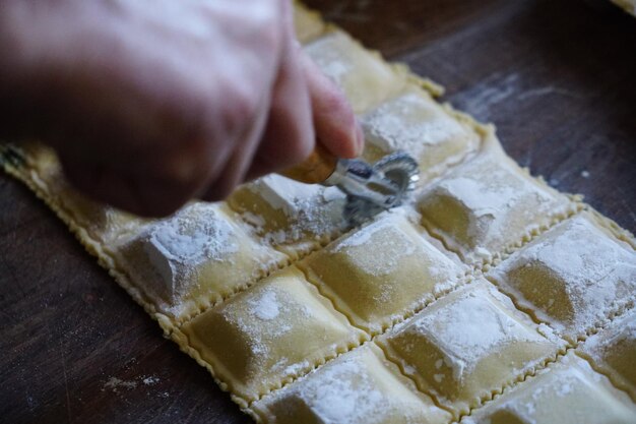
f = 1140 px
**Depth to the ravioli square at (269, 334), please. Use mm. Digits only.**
389

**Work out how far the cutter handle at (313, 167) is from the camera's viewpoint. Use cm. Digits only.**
37.3

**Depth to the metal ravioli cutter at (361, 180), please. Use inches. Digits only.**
15.8

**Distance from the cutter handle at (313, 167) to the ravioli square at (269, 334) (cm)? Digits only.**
6.0

